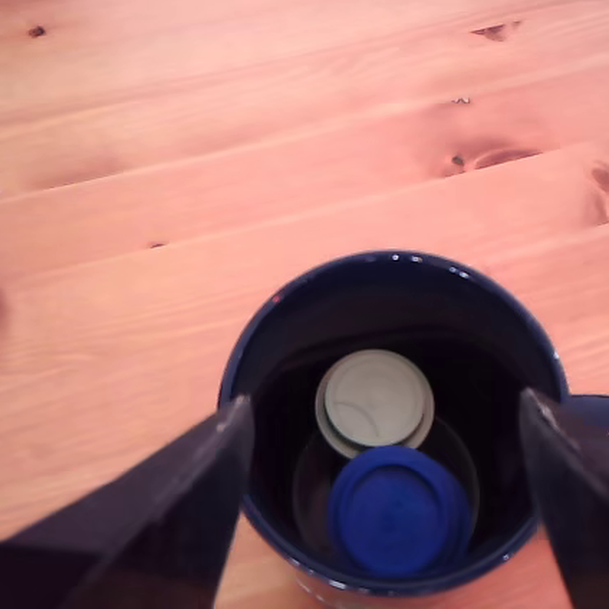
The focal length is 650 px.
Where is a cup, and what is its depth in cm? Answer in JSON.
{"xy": [418, 306], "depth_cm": 18.6}
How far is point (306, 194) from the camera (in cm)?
30.5
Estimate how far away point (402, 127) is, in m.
0.33
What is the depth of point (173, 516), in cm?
9.0
